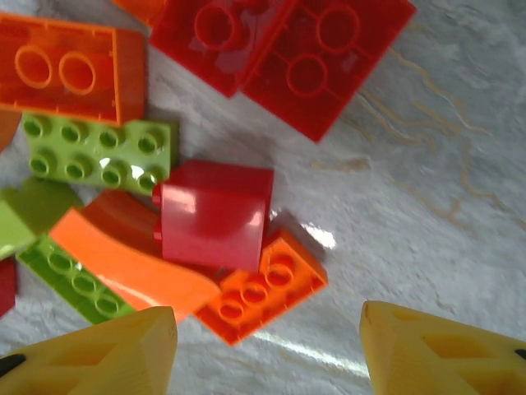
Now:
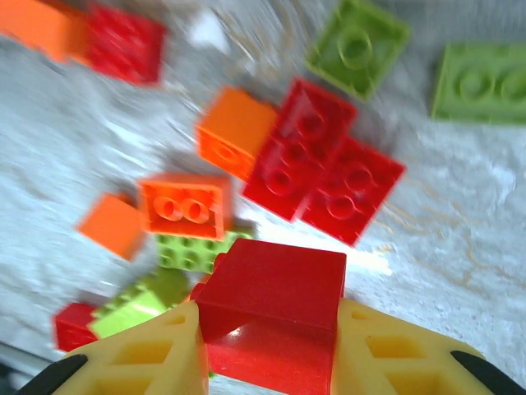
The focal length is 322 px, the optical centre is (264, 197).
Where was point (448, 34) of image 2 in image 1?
out of view
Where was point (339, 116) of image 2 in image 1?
out of view
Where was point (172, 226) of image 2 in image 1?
[46, 101]
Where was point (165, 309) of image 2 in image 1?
[32, 232]
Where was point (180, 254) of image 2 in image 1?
[64, 157]
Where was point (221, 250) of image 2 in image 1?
[129, 151]
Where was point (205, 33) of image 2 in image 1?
out of view
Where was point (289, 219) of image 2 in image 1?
[227, 92]
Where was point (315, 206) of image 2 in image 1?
[267, 73]
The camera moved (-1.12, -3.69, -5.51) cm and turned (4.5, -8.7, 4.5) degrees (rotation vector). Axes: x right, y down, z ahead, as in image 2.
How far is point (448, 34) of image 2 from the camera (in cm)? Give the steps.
In image 1: out of view, so can't triangulate
Depth by eye ≈ 14.2 cm
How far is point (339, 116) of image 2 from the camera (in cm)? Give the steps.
In image 1: out of view, so can't triangulate
Depth by eye ≈ 14.3 cm
